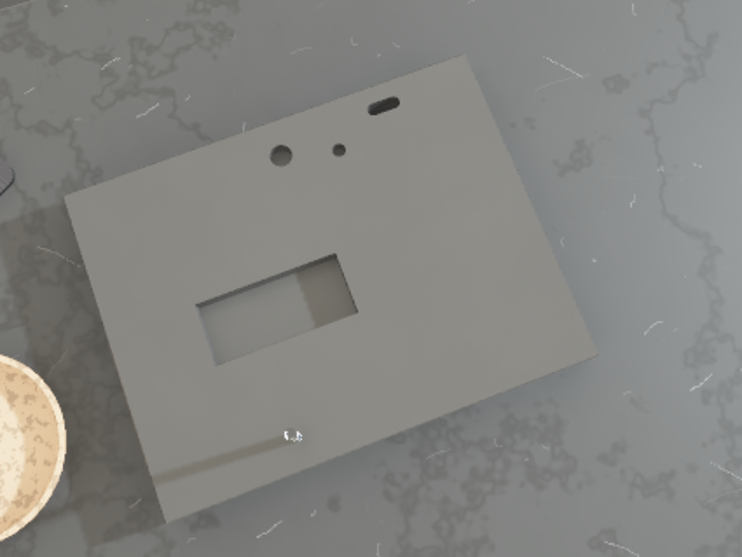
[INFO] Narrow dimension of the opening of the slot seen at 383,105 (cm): 0.6
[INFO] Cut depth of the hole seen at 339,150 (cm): 0.7
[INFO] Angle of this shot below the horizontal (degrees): 79
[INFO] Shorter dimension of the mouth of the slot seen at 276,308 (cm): 2.9
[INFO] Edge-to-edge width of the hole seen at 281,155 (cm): 1.0
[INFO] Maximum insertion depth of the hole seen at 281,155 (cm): 0.8
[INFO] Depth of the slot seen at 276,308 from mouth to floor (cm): 1.2
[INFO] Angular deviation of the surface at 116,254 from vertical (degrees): 90
